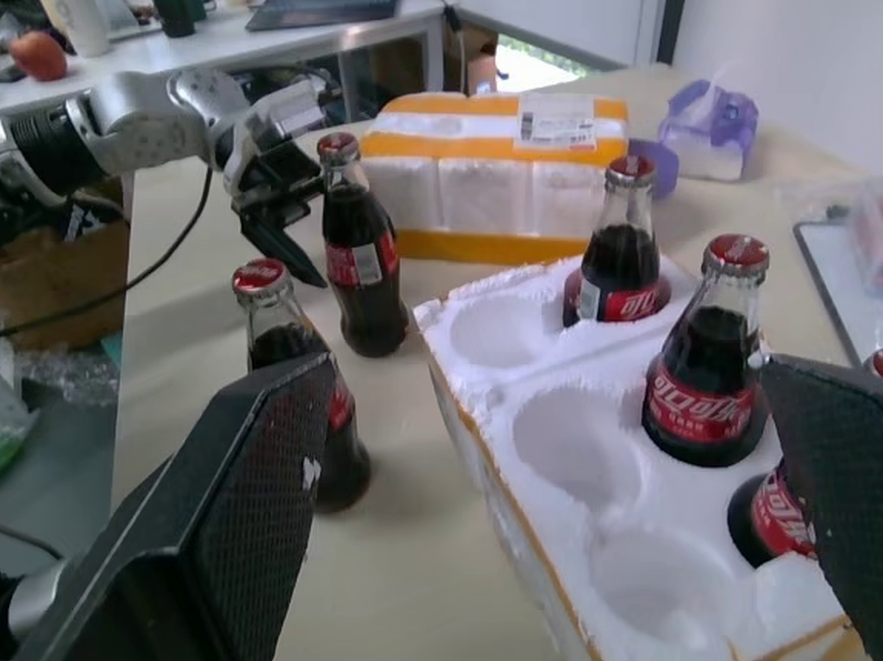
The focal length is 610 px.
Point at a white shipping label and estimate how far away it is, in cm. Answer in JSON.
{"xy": [554, 120], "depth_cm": 56.0}
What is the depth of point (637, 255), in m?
0.354
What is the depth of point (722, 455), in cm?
29.2
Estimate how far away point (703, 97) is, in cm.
65.8
